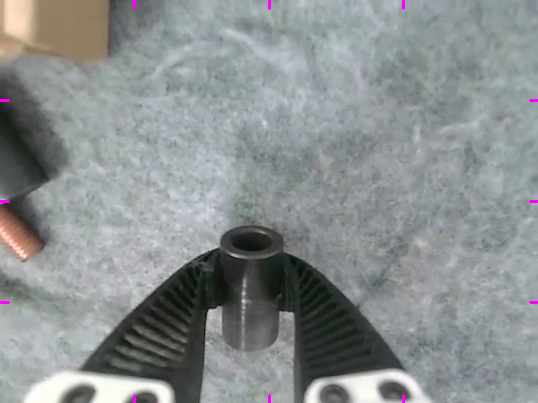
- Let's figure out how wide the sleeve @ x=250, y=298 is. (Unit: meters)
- 0.017 m
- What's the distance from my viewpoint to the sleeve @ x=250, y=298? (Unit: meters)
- 0.111 m
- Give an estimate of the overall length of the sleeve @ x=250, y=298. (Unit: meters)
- 0.039 m
